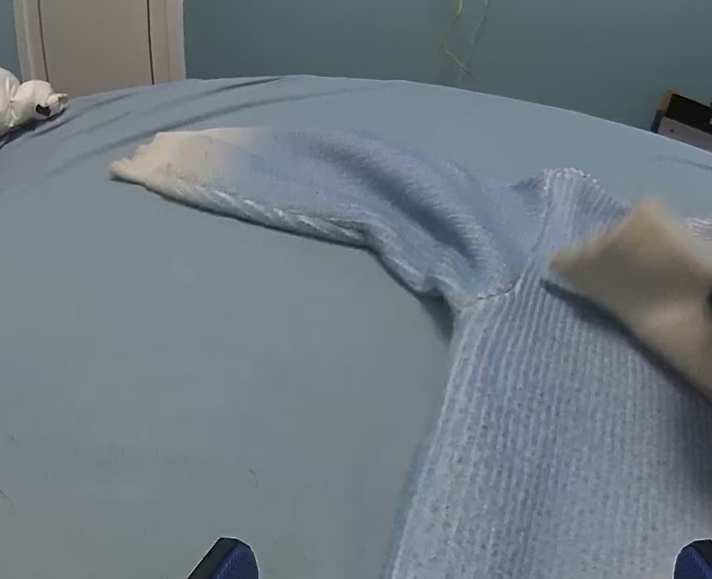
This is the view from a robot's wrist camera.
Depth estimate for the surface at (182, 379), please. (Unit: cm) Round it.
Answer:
31 cm
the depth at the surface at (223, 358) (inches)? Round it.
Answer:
13 in
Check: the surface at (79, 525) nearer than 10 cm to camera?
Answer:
no
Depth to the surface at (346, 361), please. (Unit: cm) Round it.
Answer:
32 cm
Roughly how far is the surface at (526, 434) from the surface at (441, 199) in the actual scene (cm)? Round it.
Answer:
20 cm
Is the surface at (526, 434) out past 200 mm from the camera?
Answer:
yes
